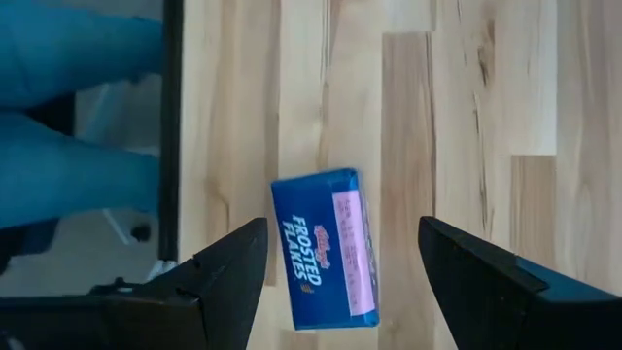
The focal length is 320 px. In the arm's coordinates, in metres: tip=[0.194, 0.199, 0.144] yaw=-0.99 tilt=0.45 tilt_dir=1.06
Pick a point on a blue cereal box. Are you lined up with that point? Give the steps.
Blue cereal box: pixel (323, 247)
Where the gripper would land: (356, 218)
Offset right in the picture ≈ -0.015 m
Offset up in the picture ≈ -0.013 m
Picture right, in the arm's axes = (cos(yaw), sin(yaw)) = (cos(-0.99), sin(-0.99)) = (0.549, -0.836)
Picture up, in the arm's axes = (-sin(yaw), cos(yaw)) = (0.836, 0.549)
Move = offset right * picture right + offset up * picture up = -0.015 * (0.549, -0.836) + (-0.013) * (0.836, 0.549) = (-0.019, 0.005) m
New position = tip + move = (0.194, 0.199) + (-0.019, 0.005) = (0.175, 0.204) m
Length of the move = sqrt((-0.019)^2 + 0.005^2) = 0.01965 m
Lined up (within 0.02 m)? 0.01965 < 0.02, so yes
